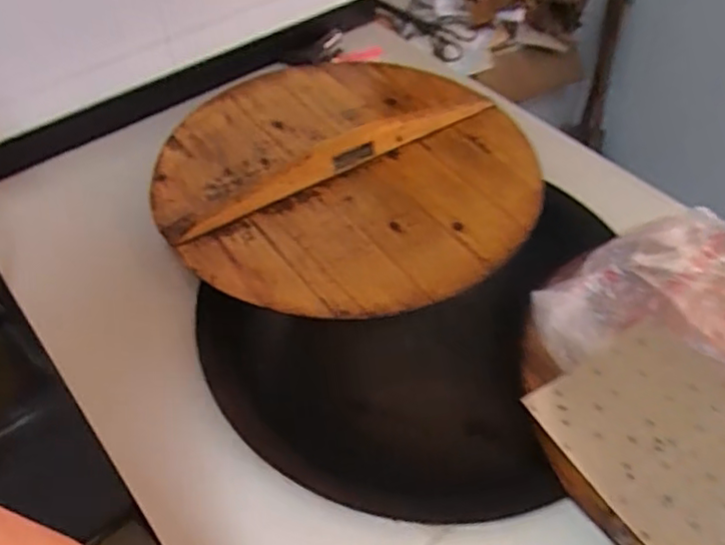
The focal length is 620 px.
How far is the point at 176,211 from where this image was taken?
826mm

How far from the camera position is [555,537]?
576mm

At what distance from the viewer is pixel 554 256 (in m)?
0.901

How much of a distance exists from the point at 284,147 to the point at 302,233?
0.548ft

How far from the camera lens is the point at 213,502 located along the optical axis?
0.624 meters

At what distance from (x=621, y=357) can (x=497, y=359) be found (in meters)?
0.239

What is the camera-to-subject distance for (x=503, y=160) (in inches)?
35.81

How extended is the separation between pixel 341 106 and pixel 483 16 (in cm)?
62.9

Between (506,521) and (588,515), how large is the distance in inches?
3.06

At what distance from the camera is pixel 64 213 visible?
860mm

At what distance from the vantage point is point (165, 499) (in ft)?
2.068

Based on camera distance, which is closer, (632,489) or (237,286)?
(632,489)

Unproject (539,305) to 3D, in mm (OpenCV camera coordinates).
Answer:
(206, 38, 717)

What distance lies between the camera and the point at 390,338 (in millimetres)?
858

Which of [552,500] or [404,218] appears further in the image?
[404,218]

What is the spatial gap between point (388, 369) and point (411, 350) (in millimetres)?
46

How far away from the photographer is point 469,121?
0.949m

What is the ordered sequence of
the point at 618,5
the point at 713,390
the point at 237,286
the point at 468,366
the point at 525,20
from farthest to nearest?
the point at 618,5 > the point at 525,20 > the point at 468,366 > the point at 237,286 > the point at 713,390

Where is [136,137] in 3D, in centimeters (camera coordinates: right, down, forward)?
(-34.2, -20.4, 93.3)

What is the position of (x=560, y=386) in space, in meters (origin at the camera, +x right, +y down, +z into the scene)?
(0.208, 0.119, 0.647)

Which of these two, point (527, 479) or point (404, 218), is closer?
point (527, 479)

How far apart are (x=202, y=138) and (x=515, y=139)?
477 millimetres

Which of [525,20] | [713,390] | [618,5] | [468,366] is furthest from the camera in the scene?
[618,5]
